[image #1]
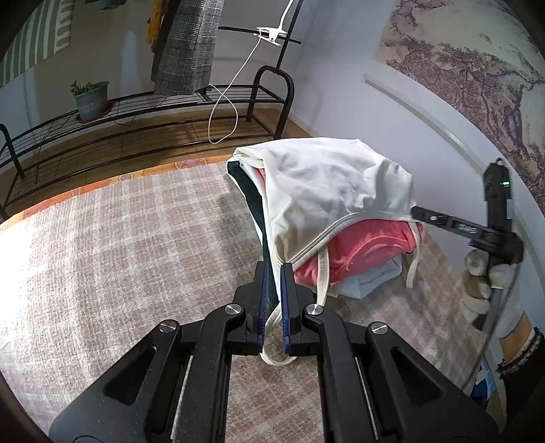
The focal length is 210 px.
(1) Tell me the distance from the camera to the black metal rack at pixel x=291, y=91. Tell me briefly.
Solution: Approximately 83.2 centimetres.
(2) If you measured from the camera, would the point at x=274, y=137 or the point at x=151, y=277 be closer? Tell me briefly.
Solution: the point at x=151, y=277
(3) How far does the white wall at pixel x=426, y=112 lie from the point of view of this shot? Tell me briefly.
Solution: 64.1 centimetres from the camera.
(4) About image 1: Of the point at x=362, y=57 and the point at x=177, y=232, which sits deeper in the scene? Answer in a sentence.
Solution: My answer is the point at x=362, y=57.
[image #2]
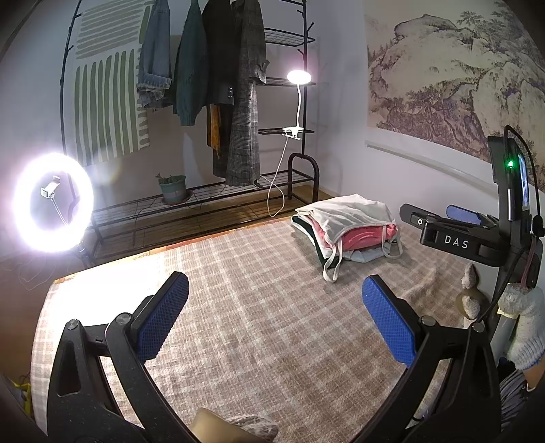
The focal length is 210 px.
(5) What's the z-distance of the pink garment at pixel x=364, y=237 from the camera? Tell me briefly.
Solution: 48.2 centimetres from the camera.
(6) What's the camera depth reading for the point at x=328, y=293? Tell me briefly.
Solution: Depth: 39.0 centimetres.
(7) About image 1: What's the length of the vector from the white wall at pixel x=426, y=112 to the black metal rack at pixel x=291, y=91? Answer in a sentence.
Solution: That's roughly 62.2 centimetres.
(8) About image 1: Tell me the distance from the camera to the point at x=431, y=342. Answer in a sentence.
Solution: It's about 19.9 centimetres away.
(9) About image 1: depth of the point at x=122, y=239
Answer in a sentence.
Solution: It's 19.3 centimetres away.
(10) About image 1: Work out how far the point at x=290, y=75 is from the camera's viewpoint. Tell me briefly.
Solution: Depth: 120.8 centimetres.
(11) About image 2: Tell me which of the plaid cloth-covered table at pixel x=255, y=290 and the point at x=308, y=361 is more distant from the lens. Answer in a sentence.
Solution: I'd go with the plaid cloth-covered table at pixel x=255, y=290.
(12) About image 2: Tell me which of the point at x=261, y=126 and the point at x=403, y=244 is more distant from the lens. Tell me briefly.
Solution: The point at x=261, y=126, I'd say.
